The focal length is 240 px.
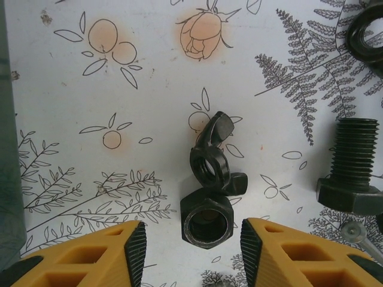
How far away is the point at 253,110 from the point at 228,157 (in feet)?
0.078

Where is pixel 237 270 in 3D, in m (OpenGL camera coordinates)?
(0.026, -0.069, -0.128)

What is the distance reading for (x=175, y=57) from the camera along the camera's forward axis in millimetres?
97

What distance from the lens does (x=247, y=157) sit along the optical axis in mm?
111

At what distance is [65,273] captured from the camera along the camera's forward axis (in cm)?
5.8

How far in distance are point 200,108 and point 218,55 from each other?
23 millimetres

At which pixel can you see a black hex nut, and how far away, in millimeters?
(206, 218), 117 millimeters

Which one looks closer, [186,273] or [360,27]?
[360,27]

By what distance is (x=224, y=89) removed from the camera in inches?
4.01

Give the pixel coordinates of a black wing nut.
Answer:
[214,160]

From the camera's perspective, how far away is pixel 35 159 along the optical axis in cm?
10.3

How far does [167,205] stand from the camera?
114mm

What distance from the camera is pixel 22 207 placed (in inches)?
4.22

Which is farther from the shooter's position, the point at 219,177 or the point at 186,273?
the point at 186,273

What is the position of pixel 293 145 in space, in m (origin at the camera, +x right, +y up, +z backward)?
(0.050, -0.001, -0.111)

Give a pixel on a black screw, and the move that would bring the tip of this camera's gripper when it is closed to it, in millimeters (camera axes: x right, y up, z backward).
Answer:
(353,173), offset (68, 22, -6)

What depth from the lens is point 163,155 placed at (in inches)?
4.24

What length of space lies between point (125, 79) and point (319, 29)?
0.084 meters

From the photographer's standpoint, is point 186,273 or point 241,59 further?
point 186,273
